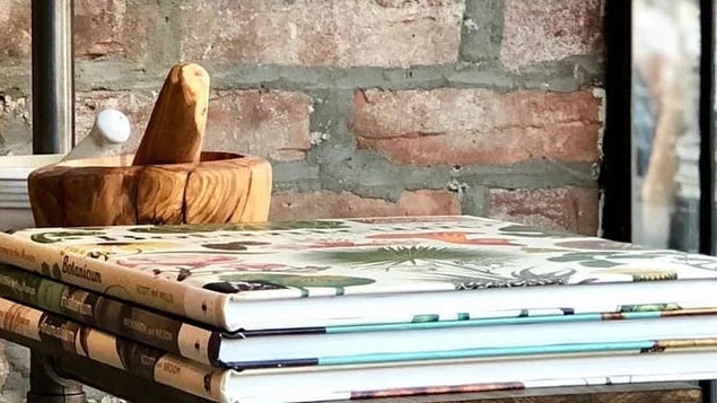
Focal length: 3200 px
The wooden mortar and pestle at (158, 173) and the stack of books at (379, 306) are 0.3 m apart.
